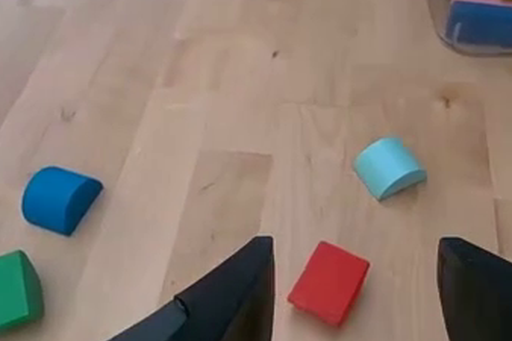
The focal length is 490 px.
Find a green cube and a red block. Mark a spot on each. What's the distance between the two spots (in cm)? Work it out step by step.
Green cube: at (0, 282), depth ~ 24.9 cm
Red block: at (324, 293), depth ~ 24.8 cm
Difference across the image ~ 16.6 cm
Depth difference = 24.9 - 24.8 = 0.1 cm
Distance = sqrt(difference across the image**2 + depth difference**2) = sqrt(16.6**2 + 0.1**2) = 16.6 cm
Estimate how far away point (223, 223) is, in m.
0.29
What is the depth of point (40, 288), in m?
0.27
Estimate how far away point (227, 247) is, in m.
0.28
